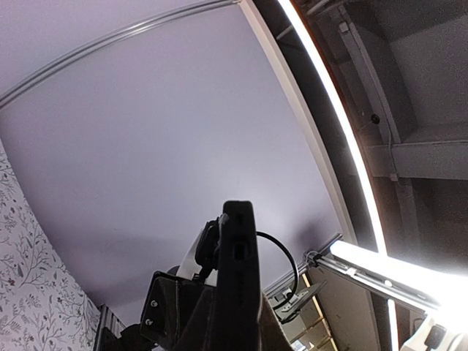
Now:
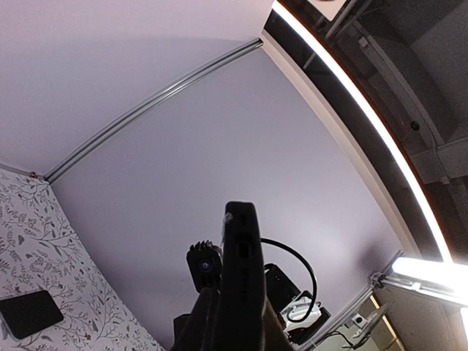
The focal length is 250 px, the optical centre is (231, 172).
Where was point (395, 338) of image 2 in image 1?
[322, 318]
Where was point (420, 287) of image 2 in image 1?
[355, 273]
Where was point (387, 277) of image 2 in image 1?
[322, 257]
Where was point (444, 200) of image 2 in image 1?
[388, 196]
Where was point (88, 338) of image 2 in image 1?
[12, 284]
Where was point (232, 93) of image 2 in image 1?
[198, 43]
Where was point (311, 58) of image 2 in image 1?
[286, 30]
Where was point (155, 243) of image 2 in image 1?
[92, 186]
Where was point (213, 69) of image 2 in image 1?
[183, 15]
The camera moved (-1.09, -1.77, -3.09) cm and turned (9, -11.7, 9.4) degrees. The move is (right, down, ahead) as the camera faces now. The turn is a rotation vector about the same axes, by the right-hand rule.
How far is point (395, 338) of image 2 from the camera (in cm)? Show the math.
Match in image 1: (322, 318)
Lens distortion: too large to triangulate
Depth by eye ~ 344.5 cm
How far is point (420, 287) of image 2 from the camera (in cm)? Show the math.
Match in image 1: (355, 273)
Lens distortion: too large to triangulate
Depth by eye ~ 55.4 cm
